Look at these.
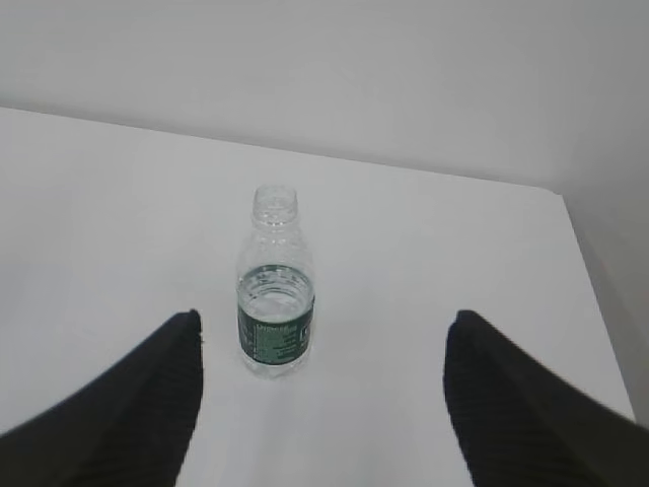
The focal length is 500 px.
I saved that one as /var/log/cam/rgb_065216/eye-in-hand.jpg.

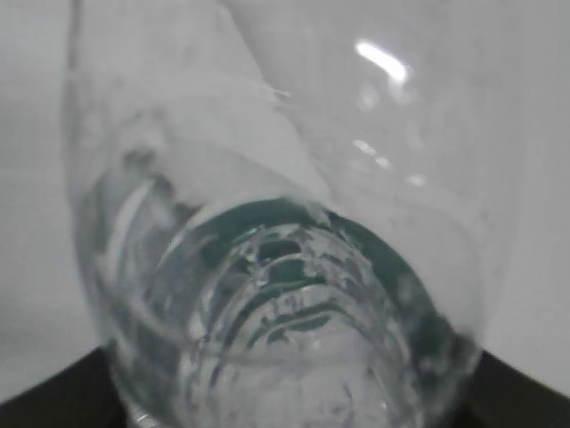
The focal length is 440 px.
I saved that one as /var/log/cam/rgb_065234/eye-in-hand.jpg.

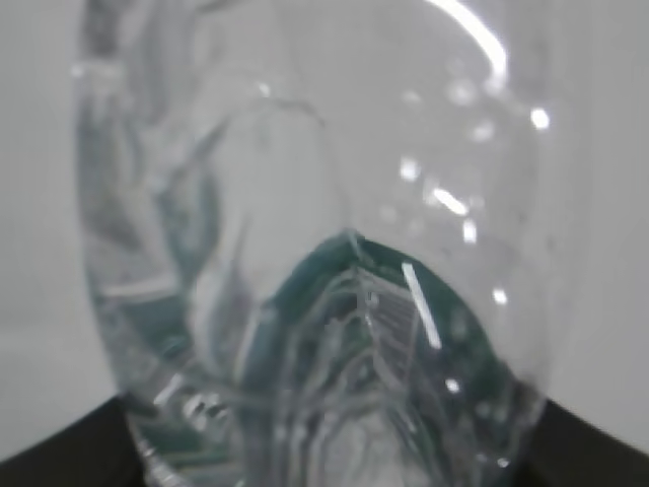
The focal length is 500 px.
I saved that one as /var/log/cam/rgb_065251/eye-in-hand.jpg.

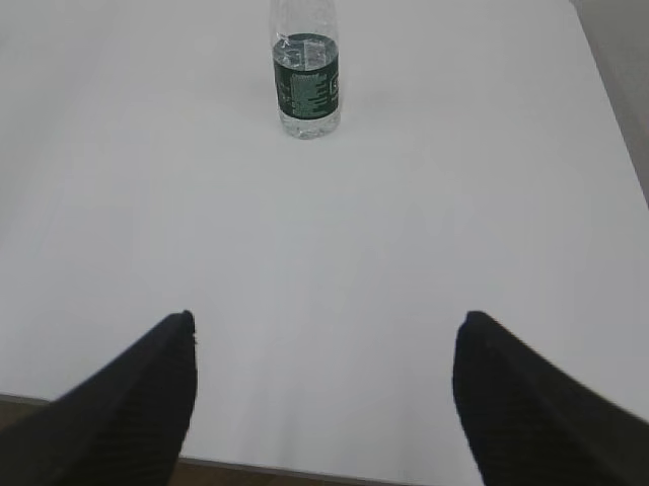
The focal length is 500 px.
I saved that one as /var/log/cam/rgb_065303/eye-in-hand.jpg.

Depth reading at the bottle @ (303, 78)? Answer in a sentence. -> The camera is 42.4 cm from the bottle @ (303, 78).
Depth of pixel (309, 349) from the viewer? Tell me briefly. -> Roughly 36.1 cm from the viewpoint.
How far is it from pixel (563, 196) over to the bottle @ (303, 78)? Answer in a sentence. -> I'd say 25.3 cm.
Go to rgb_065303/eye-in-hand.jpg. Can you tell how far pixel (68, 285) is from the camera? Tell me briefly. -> About 38.9 cm.
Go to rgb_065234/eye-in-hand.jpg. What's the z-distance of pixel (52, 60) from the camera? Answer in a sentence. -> I'd estimate 27.7 cm.
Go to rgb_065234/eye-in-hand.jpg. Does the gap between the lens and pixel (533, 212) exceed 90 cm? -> No.
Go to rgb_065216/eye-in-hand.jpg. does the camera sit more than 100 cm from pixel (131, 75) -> No.
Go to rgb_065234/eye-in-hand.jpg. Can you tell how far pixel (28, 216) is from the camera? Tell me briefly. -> Approximately 20.3 cm.
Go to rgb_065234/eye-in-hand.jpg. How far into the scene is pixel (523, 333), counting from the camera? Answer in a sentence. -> It's 37.8 cm away.
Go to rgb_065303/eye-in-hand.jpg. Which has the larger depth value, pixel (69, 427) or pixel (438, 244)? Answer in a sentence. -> My answer is pixel (438, 244).
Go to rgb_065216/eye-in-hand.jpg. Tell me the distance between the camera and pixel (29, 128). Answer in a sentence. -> It's about 64.3 cm away.
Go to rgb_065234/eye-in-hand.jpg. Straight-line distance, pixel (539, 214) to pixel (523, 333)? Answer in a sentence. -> I get 10.3 cm.
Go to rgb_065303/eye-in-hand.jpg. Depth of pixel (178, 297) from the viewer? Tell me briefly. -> About 38.3 cm.
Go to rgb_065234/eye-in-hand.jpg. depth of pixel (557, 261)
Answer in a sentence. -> I'd say 36.4 cm.
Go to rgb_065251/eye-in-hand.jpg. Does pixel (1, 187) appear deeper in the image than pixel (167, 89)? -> No.
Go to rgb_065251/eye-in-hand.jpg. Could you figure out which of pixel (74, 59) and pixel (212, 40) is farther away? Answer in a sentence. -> The farther one is pixel (212, 40).
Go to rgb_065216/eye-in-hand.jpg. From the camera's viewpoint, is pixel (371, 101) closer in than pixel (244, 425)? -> No.
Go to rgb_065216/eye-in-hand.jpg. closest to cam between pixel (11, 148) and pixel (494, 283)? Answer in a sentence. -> Pixel (494, 283) is nearer the lens.
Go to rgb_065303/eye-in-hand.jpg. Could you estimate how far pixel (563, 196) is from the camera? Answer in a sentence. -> Its depth is about 44.9 cm.
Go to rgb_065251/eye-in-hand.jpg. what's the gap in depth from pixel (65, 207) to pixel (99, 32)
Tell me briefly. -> By about 3.7 cm.
